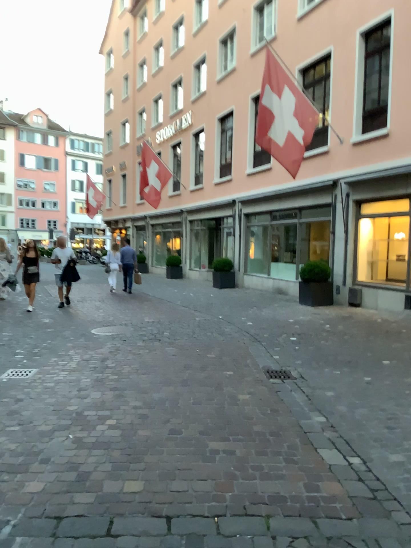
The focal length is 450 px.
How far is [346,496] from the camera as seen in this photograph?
249 cm

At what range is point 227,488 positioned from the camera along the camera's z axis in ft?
8.27

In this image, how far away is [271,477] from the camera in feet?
8.71

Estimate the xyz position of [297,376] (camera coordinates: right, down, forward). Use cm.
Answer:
(97, 113, 473)

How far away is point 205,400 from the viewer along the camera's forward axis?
3.96m

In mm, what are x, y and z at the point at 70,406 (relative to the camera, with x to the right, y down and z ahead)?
(-1107, 1146, 3750)

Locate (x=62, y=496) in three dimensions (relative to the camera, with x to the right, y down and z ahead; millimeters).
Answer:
(-758, 1216, 2414)

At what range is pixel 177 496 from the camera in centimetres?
243

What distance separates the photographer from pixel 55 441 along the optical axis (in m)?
3.08

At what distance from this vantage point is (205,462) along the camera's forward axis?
110 inches

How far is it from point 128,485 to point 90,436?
0.74 metres

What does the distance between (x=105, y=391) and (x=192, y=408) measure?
3.00 ft

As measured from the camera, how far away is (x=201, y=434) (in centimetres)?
322

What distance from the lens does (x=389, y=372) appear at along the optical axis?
4.82 metres

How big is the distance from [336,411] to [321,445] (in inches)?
27.8
